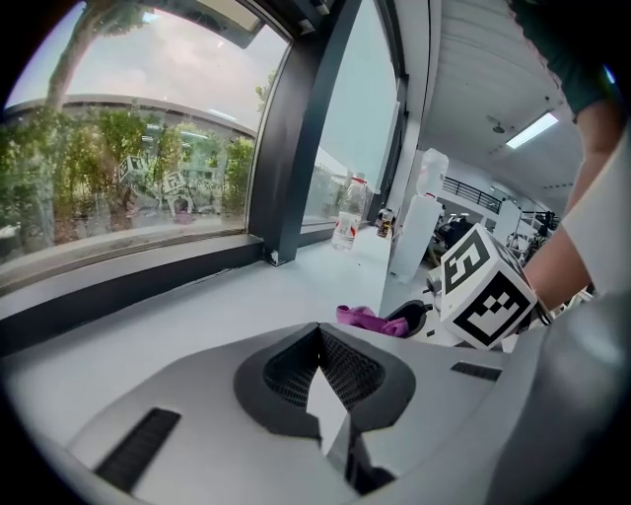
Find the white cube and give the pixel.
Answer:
(486, 288)

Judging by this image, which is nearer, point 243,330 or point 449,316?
point 449,316

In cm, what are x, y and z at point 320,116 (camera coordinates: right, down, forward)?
(1.1, -30.0, 26.4)

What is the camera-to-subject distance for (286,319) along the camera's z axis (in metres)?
0.22

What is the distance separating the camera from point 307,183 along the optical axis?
1.064ft

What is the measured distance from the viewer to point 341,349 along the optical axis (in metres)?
0.08

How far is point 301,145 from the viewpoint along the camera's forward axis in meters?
0.26

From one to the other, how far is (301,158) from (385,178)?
173.3 cm

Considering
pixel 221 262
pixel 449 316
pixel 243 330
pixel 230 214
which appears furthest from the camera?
pixel 230 214

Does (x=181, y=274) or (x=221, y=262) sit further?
(x=221, y=262)

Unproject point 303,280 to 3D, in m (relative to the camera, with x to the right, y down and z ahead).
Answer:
(-0.029, 0.065, 0.327)

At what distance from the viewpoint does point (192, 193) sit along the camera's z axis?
237 millimetres

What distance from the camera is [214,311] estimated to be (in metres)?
0.19

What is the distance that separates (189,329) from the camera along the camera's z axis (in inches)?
5.70

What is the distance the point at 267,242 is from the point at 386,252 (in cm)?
64.8

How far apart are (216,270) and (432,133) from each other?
14.889 feet

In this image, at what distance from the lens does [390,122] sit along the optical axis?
1281mm

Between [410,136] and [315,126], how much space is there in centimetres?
291.0
